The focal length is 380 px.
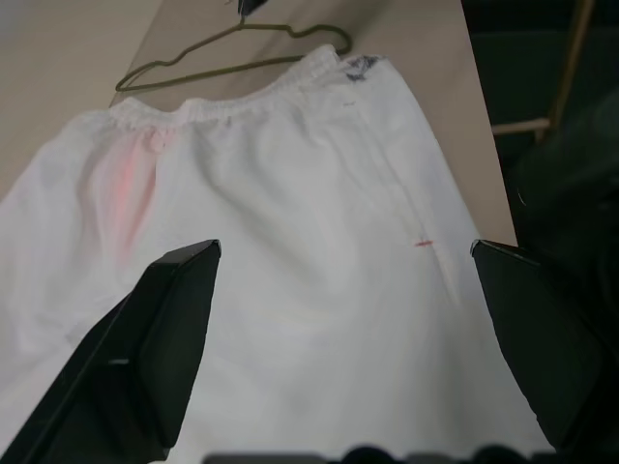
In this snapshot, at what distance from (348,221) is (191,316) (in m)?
0.163

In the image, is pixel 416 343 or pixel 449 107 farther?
pixel 449 107

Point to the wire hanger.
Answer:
(232, 57)

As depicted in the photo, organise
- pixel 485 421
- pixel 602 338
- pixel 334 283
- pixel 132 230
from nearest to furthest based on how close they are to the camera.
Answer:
pixel 602 338, pixel 485 421, pixel 334 283, pixel 132 230

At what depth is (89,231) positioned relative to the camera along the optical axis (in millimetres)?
305

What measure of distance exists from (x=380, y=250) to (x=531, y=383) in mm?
140

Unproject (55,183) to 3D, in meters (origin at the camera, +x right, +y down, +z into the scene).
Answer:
(-0.232, -0.043, 0.343)

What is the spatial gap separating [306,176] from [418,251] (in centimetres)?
9.7

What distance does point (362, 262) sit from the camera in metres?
0.218

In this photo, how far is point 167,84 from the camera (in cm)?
41.6

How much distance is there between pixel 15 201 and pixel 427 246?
37.1 cm

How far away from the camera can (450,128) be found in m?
0.255

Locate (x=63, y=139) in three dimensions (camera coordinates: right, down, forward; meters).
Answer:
(-0.241, -0.089, 0.367)

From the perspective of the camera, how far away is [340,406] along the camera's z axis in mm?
182

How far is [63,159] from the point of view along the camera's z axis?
13.81 inches

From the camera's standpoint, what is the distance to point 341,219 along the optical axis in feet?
0.778

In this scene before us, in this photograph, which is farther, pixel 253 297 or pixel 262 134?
pixel 262 134

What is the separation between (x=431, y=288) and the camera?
198 millimetres
